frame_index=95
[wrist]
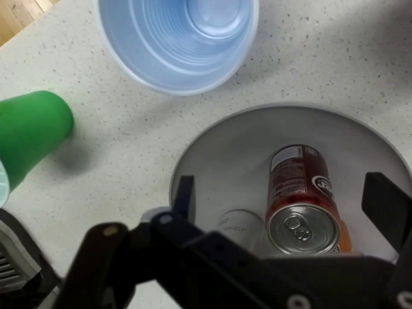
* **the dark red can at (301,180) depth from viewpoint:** 9.8 in
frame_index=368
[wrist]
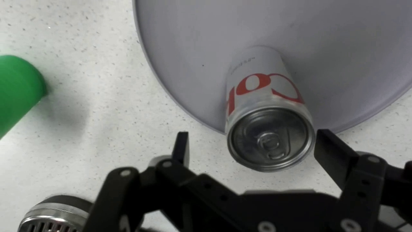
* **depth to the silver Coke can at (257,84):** 6.1 in
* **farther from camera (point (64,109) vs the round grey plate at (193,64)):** point (64,109)
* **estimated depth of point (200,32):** 8.6 in
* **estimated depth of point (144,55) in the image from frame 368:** 8.5 in
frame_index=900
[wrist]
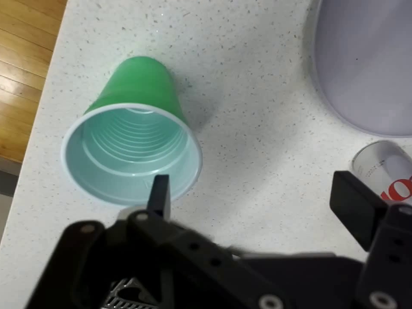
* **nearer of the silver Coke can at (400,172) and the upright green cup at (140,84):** the upright green cup
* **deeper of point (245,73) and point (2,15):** point (2,15)
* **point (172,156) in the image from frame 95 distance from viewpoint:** 14.1 in
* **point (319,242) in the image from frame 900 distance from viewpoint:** 19.7 in
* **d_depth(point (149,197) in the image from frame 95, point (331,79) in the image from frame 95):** 4.7 in
